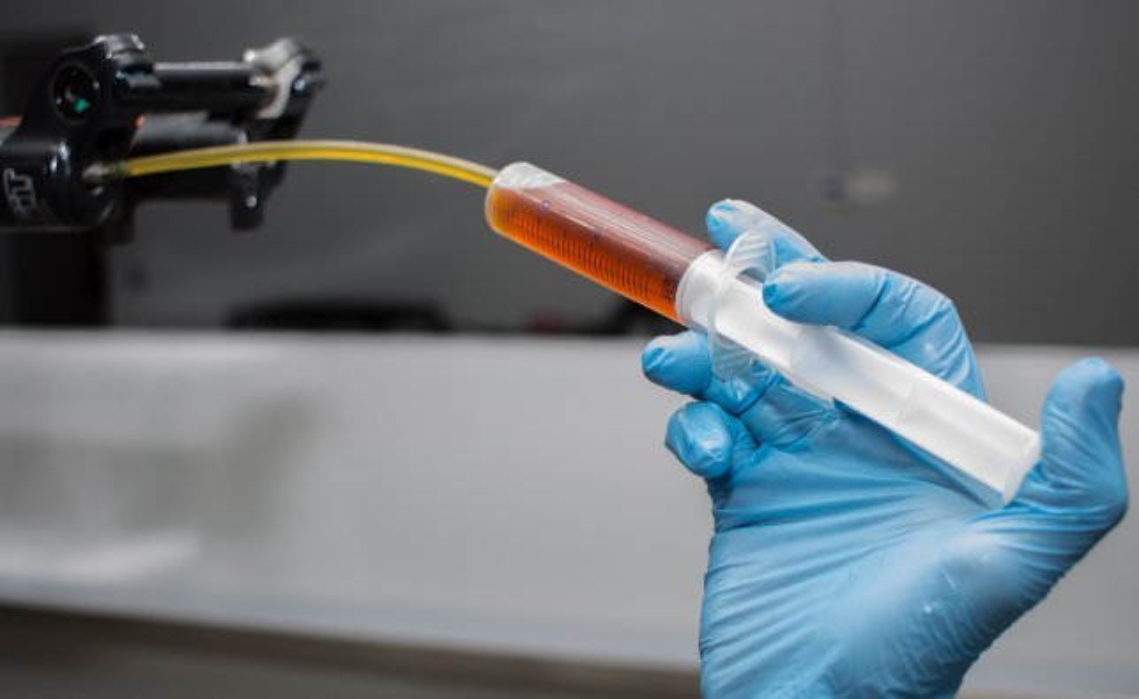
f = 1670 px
how big is the yellow tube lengthwise
1: 11.8 cm
2: 8.4 cm
3: 16.7 cm
Answer:
1
